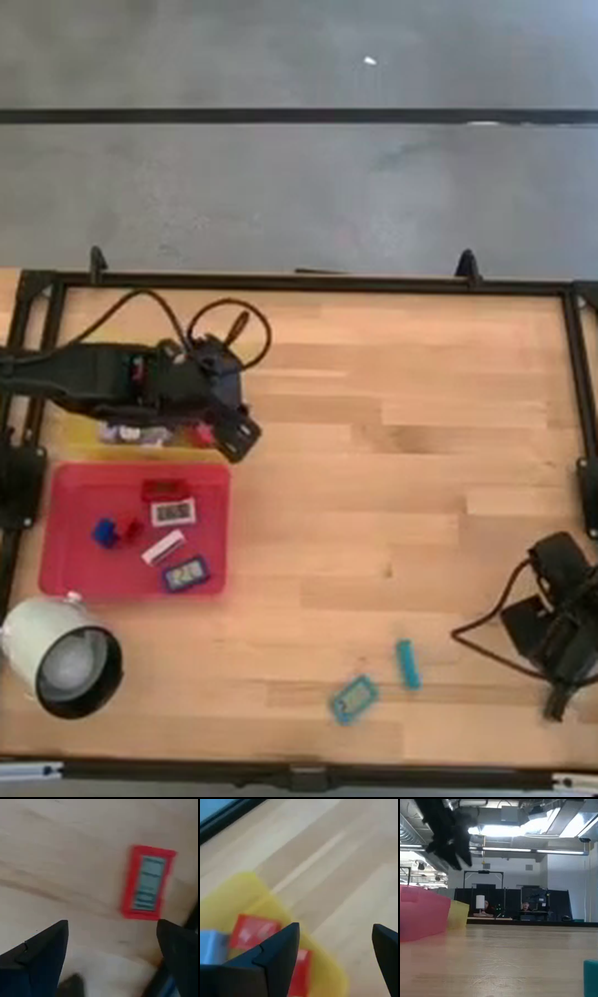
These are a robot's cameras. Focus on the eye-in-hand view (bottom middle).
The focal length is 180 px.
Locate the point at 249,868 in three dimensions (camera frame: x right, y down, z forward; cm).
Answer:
(-8.0, -4.9, 30.2)

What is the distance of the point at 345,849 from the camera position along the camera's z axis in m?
0.30

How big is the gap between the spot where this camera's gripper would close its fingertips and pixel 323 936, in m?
0.15

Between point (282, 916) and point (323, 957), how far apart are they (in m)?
0.09

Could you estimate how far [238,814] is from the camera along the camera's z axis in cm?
33.2

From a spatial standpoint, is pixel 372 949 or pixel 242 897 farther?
pixel 242 897

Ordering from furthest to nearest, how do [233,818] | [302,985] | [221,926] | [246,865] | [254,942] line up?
[233,818] > [246,865] > [221,926] > [254,942] > [302,985]

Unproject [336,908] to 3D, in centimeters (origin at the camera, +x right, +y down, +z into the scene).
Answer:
(5.8, 1.6, 26.7)

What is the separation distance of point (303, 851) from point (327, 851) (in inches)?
1.62

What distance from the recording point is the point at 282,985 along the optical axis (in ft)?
0.25

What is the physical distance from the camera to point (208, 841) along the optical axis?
325 mm

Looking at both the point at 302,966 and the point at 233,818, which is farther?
the point at 233,818

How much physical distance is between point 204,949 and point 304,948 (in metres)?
0.12

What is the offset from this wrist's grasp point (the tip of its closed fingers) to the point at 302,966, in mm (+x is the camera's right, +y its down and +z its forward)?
(-17, 64, 112)

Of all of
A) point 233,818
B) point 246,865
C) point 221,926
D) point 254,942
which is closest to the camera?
point 254,942

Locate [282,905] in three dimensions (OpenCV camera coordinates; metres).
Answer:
(-0.024, 0.011, 0.276)

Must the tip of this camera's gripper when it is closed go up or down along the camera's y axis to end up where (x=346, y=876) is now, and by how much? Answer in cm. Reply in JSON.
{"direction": "up", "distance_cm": 5.5}

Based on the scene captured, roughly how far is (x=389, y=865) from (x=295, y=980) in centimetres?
22.9

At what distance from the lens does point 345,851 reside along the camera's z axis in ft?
0.98

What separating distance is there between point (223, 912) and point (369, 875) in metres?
0.23

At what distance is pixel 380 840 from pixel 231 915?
0.903 ft

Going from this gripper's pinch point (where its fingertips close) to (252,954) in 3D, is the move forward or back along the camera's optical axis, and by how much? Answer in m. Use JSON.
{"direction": "back", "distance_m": 0.039}

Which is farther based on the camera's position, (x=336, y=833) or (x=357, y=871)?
(x=336, y=833)

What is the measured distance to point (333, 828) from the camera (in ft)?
1.03

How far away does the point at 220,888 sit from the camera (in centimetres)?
29.4

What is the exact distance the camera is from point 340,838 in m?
0.31

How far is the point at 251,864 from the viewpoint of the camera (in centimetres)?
30.3
